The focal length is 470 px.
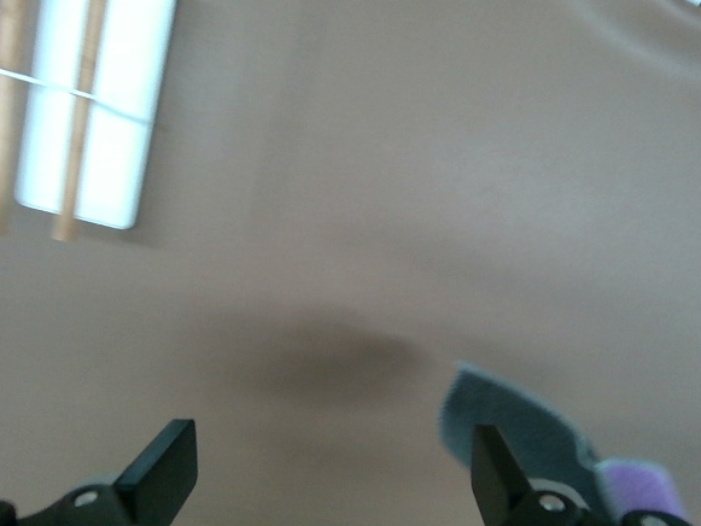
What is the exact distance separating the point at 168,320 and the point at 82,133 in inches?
8.62

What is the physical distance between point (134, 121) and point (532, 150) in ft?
1.39

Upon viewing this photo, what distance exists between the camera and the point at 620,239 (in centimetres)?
56.4

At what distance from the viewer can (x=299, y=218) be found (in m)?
0.51

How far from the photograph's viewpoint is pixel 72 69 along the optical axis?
1.485ft

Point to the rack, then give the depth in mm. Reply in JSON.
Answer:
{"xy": [126, 111], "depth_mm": 463}

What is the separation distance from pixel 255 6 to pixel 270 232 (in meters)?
0.22

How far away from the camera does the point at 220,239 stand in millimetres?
507

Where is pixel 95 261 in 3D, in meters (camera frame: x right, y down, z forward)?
(-0.266, -0.002, 0.495)

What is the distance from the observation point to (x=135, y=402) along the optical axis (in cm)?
53.2

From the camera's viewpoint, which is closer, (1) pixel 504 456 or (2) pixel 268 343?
(1) pixel 504 456

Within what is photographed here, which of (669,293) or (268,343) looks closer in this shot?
(268,343)

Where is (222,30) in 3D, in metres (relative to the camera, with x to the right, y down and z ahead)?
(-0.125, -0.227, 0.464)

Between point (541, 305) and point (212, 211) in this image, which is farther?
point (541, 305)

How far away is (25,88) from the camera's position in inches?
17.77

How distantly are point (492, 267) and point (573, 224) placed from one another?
111 mm

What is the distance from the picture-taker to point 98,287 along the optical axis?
0.50 metres

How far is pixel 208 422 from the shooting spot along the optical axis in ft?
1.80
